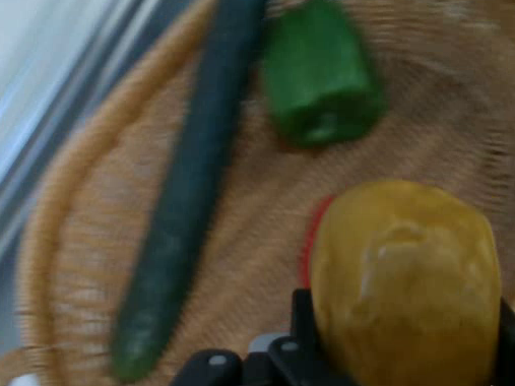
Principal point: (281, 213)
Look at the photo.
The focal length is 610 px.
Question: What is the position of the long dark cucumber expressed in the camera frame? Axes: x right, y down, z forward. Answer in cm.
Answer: (-7.2, 4.0, 37.2)

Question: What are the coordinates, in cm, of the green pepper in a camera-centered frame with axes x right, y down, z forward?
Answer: (2.5, -7.2, 35.8)

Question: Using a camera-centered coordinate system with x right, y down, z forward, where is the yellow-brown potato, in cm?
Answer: (2.9, 1.3, 14.2)

